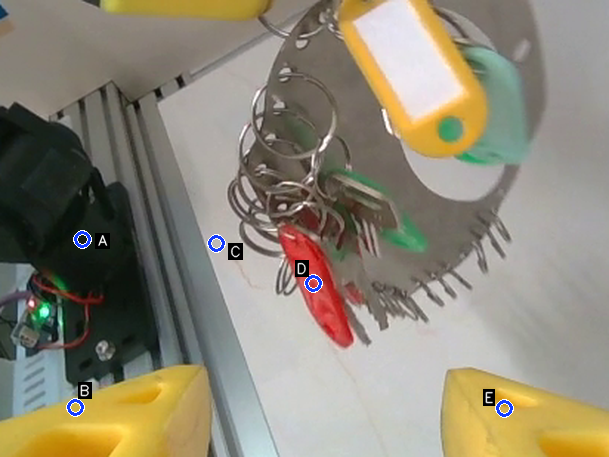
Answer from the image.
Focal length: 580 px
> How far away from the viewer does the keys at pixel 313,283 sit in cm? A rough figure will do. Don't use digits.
seventeen centimetres
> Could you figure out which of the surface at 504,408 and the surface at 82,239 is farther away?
the surface at 82,239
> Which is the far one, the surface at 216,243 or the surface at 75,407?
the surface at 216,243
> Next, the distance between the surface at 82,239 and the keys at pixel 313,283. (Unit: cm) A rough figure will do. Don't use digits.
thirty centimetres
